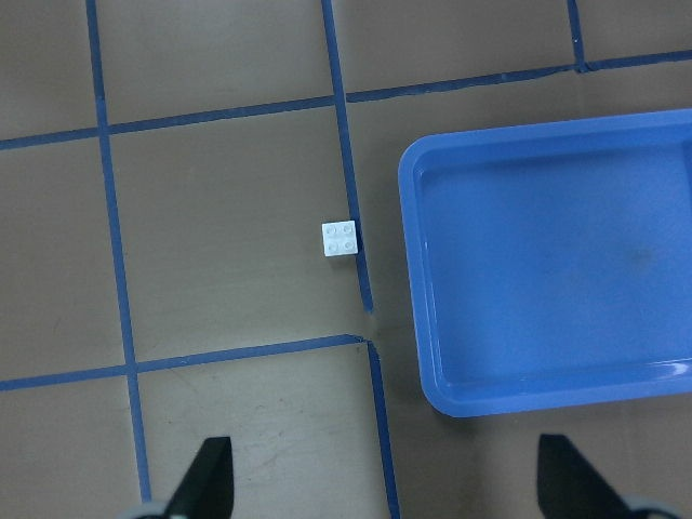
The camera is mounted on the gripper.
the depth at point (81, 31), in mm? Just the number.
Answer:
511
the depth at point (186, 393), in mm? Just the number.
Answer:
497
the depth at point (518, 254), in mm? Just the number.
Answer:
500
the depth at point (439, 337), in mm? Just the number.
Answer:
497
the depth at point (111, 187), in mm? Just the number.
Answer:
505
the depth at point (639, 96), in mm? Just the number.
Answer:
507
